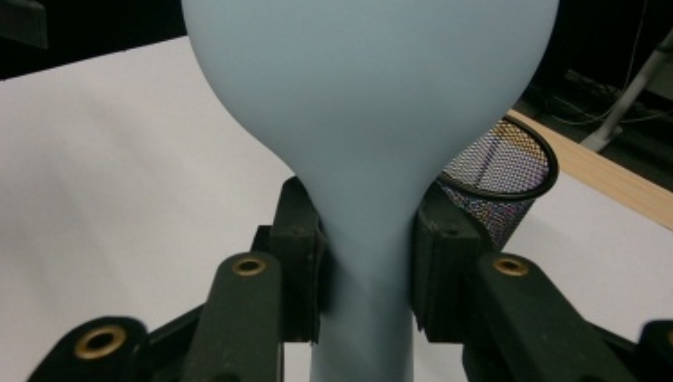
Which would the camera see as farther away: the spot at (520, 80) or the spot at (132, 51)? My answer is the spot at (132, 51).
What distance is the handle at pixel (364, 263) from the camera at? Its depth is about 8.6 centimetres.
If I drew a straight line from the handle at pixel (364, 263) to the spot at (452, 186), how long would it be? About 13.9 centimetres apart.
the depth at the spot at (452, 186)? Roughly 21.2 centimetres from the viewpoint.
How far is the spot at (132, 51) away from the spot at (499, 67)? It's about 51.2 centimetres.
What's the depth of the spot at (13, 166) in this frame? Somewhere near 32.0 centimetres.
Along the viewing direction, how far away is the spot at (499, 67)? It's 7.3 centimetres away.
